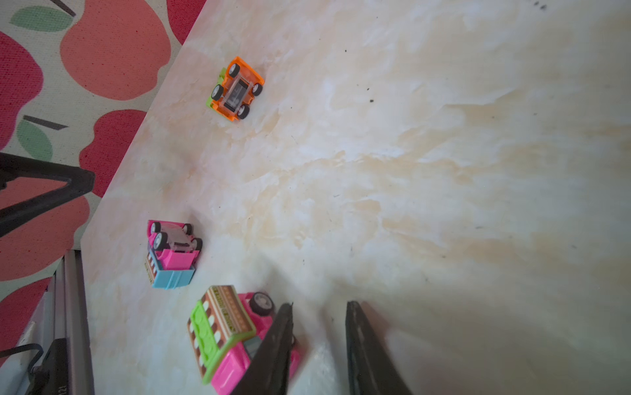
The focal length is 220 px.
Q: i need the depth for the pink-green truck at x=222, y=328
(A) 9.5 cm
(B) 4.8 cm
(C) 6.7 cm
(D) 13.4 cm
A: (A) 9.5 cm
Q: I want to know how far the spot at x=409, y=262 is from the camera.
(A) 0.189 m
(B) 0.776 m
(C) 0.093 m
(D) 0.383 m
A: (C) 0.093 m
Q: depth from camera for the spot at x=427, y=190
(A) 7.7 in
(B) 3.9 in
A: (B) 3.9 in
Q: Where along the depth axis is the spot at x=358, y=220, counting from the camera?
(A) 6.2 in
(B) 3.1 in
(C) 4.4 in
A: (C) 4.4 in
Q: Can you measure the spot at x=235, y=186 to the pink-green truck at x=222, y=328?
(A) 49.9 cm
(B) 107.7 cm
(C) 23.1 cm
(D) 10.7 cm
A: (D) 10.7 cm
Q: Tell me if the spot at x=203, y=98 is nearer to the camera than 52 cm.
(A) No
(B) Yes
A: (B) Yes
